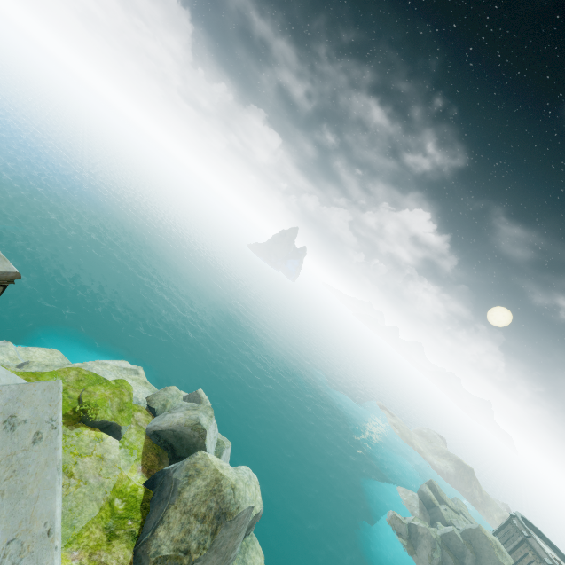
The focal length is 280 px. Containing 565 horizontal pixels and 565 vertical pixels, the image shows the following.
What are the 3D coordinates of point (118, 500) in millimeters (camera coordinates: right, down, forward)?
(-7170, 9570, 12379)

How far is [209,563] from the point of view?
11457 mm

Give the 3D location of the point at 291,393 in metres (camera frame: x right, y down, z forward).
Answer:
(2.09, 26.15, 66.39)

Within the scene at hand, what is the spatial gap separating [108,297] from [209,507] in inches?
1695

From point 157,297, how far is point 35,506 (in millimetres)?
70083

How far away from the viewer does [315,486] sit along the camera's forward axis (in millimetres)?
51739

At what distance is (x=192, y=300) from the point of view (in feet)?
260

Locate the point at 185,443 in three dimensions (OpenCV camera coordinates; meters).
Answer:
(-5.77, 9.69, 16.92)

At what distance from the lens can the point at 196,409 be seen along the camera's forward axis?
1891 cm

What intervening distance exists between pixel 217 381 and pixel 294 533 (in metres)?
27.4

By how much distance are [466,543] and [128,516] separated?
1877 inches

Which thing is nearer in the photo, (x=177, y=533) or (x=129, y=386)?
(x=177, y=533)

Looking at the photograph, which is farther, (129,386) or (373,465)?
(373,465)

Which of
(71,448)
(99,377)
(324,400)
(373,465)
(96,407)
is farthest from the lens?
(324,400)

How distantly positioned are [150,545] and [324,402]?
227ft

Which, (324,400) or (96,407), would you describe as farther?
(324,400)

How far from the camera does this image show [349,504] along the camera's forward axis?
48009mm

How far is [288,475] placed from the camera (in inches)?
2073

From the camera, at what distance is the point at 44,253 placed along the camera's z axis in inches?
1762

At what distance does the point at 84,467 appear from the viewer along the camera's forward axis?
1218cm

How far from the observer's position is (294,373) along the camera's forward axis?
2897 inches

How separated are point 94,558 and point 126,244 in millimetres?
68967

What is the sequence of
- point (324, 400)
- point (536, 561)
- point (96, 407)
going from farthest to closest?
1. point (324, 400)
2. point (536, 561)
3. point (96, 407)
